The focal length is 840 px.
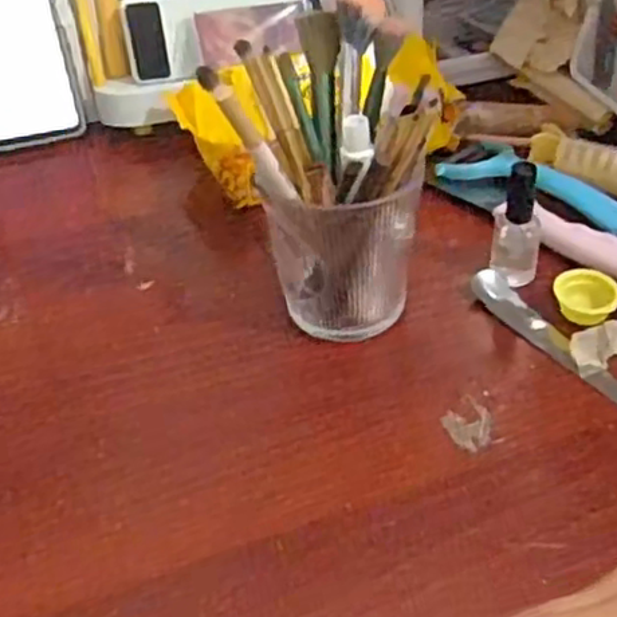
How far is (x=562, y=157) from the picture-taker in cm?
56.2

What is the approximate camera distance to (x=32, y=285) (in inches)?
21.04

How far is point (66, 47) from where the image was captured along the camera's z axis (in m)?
0.63

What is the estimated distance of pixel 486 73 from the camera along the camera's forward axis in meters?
0.67

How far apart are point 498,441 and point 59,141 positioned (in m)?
0.41

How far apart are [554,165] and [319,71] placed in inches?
8.11

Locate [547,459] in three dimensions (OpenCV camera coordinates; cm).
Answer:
(11.7, 7.3, 40.4)

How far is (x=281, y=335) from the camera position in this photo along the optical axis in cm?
49.0

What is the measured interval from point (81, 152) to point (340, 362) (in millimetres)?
301

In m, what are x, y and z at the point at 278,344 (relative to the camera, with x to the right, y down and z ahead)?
(-0.015, 0.019, 0.486)

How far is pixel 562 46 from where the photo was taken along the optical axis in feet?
2.09

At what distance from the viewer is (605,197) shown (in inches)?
21.09

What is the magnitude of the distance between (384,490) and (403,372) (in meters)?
0.07

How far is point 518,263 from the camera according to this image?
495 millimetres

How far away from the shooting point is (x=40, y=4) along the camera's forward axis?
1.994ft

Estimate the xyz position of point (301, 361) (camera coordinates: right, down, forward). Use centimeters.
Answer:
(-0.2, 2.8, 47.6)
